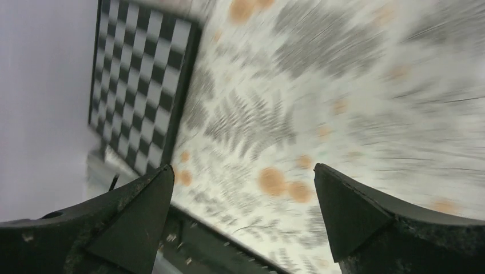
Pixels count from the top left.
Along the gripper's pointing direction, the chessboard at pixel column 147, row 38 lies ahead of the fingertips by 33 cm.
For the fingers to line up with the chessboard at pixel column 147, row 38, the hand should shift 17 cm to the left.
